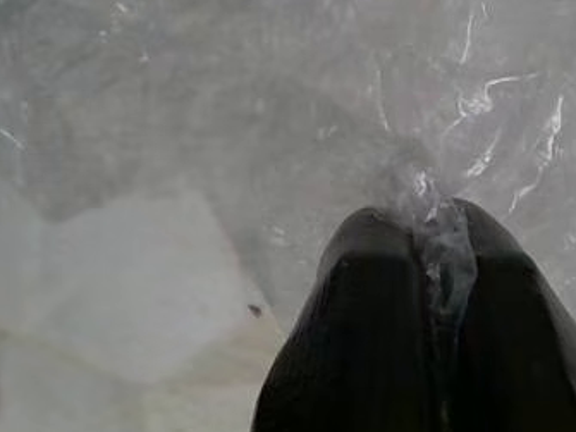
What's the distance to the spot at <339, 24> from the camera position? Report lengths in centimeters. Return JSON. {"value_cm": 11.3}
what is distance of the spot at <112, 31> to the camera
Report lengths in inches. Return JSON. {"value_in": 5.4}
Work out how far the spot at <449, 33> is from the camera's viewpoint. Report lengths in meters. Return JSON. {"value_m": 0.112}
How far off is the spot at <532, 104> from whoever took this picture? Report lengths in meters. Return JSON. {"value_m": 0.112}
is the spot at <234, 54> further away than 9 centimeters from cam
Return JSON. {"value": true}
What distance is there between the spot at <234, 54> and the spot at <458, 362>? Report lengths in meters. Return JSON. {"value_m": 0.074}
